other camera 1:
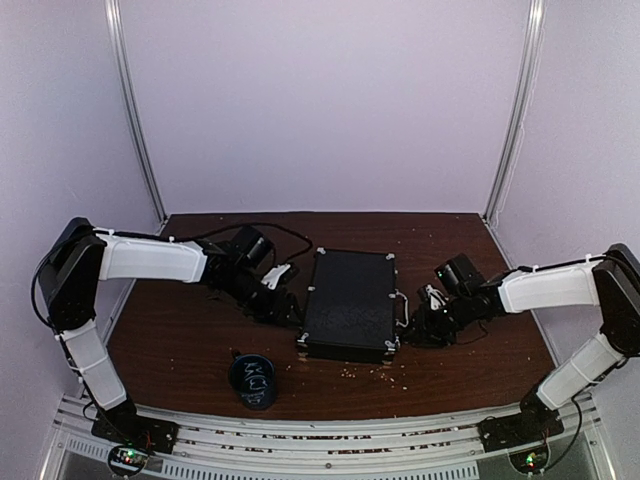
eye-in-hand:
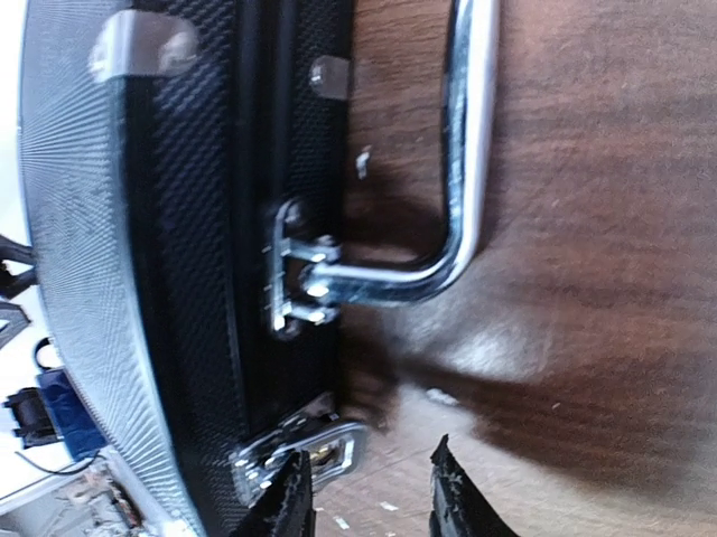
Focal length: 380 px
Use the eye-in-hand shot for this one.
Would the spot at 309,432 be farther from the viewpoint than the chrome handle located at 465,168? yes
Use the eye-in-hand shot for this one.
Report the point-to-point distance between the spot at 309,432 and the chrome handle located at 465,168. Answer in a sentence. It comes to 84 millimetres.
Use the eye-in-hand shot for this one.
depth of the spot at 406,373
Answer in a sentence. It's about 108 millimetres away.
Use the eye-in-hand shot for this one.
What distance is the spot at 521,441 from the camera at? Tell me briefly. Close to 91 millimetres.
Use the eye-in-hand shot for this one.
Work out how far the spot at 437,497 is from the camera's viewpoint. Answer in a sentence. The camera is 81 millimetres from the spot at 437,497.
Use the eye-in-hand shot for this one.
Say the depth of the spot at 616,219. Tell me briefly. Close to 66 millimetres.
